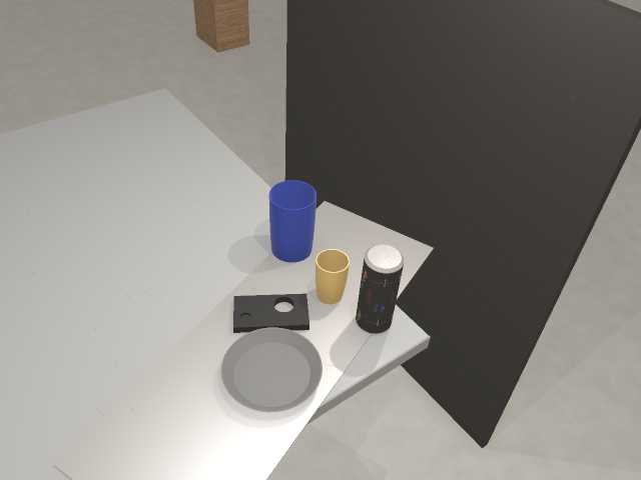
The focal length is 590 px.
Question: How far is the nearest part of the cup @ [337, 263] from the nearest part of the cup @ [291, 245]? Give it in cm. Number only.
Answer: 5.7

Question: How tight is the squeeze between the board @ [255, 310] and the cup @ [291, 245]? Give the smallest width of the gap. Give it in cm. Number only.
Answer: 7.7

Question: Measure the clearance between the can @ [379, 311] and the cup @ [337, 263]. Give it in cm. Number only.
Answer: 3.0

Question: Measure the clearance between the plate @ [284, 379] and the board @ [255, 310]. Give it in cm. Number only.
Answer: 1.0

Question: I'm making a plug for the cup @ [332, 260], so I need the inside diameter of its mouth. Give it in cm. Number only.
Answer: 4.6

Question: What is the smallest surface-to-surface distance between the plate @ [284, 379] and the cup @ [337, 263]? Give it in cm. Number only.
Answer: 7.9

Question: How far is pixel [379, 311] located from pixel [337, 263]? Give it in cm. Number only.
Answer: 11.1

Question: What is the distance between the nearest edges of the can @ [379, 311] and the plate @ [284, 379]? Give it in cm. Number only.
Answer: 8.0

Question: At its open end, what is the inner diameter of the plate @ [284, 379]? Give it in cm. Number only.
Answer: 13.0

